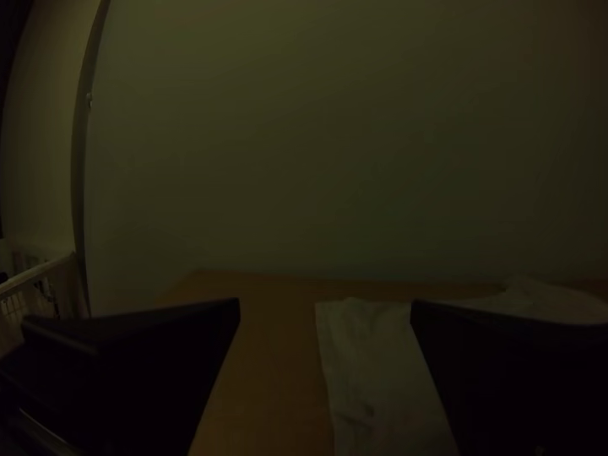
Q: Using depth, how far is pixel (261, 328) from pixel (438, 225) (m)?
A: 0.420 m
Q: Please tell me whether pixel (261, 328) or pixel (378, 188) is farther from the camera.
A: pixel (378, 188)
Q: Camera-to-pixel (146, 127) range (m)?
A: 0.560 m
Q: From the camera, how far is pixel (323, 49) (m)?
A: 0.509 m
